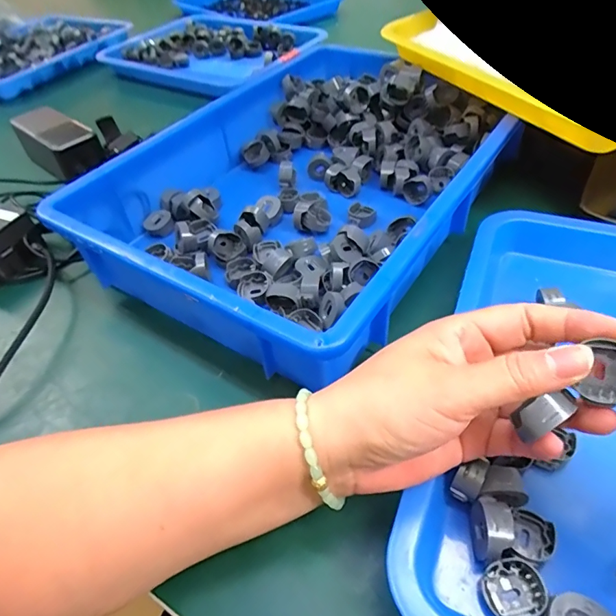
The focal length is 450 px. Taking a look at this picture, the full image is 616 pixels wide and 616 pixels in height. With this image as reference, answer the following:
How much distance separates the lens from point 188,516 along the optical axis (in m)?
0.208

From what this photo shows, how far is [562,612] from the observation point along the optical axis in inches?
8.32

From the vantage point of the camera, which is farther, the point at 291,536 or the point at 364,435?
the point at 291,536

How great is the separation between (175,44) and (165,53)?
0.030m

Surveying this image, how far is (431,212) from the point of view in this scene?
0.329m

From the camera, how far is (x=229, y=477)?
0.680 feet

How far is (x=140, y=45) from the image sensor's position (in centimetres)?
79.3

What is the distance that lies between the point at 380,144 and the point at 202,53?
19.62 inches

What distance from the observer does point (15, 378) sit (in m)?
0.345

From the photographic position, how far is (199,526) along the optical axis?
0.698 feet

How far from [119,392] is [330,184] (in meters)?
0.294

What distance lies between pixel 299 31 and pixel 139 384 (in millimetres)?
714

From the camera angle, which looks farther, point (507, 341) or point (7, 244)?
point (7, 244)

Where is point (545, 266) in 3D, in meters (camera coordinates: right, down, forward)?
(0.208, -0.036, 0.399)

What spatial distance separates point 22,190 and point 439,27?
0.503 metres

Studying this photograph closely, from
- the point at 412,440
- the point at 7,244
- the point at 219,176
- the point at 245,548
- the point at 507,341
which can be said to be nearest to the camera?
the point at 412,440

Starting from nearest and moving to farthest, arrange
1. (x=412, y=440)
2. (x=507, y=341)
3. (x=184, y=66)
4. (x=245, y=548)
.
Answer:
(x=412, y=440) → (x=507, y=341) → (x=245, y=548) → (x=184, y=66)

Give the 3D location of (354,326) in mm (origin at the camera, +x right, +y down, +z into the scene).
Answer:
(27, 11, 264)

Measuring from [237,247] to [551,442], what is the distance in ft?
0.987

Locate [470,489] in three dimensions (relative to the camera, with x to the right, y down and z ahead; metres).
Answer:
(0.089, 0.099, 0.247)

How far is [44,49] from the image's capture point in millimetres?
828

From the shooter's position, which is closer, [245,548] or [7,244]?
[245,548]

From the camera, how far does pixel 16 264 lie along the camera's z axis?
434 mm
